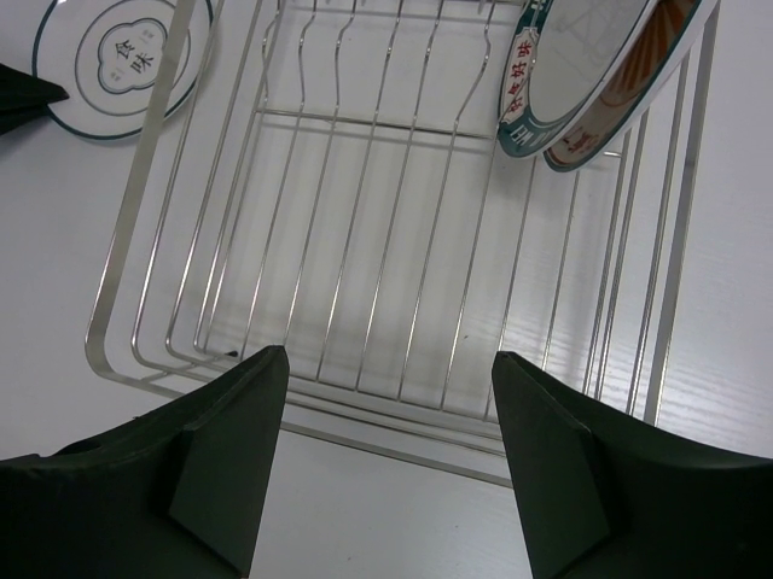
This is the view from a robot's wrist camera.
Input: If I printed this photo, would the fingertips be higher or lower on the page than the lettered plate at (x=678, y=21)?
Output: Lower.
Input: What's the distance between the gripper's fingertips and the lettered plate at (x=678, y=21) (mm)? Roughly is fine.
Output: 175 mm.
